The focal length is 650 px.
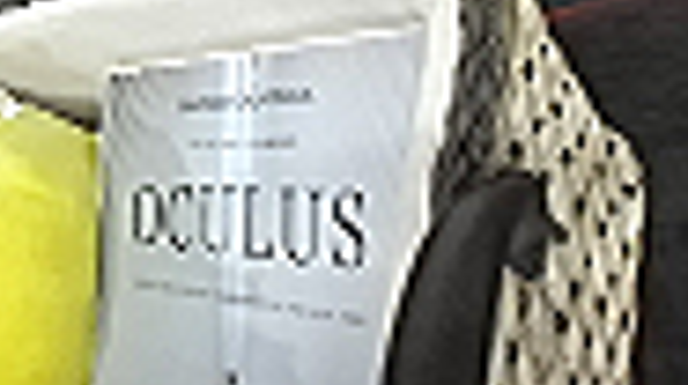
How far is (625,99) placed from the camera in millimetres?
728

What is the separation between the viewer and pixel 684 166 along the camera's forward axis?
27.47 inches

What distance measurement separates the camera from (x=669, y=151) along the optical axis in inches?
27.79

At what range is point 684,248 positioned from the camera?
694 mm

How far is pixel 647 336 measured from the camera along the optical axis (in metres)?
0.703

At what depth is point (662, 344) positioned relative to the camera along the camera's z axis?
699mm

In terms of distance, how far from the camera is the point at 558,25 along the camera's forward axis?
0.766 meters

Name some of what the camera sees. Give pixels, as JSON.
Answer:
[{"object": "grey book", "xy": [247, 270]}]

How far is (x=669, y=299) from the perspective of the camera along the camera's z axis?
69.7cm
